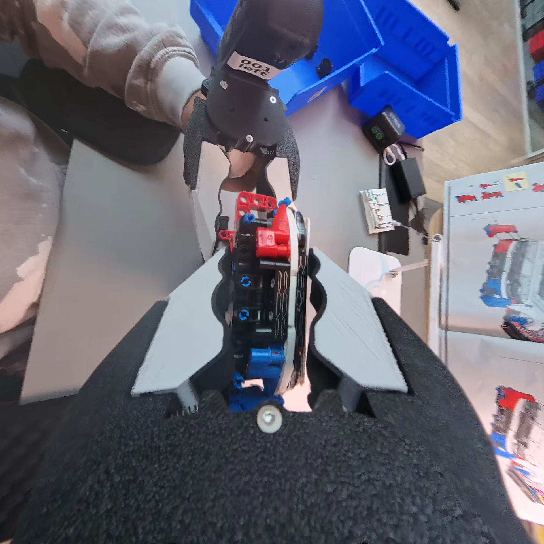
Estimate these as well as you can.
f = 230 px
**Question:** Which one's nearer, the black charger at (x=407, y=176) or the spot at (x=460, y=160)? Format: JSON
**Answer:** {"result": "black charger at (x=407, y=176)"}

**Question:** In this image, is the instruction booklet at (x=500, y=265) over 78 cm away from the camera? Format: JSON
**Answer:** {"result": false}

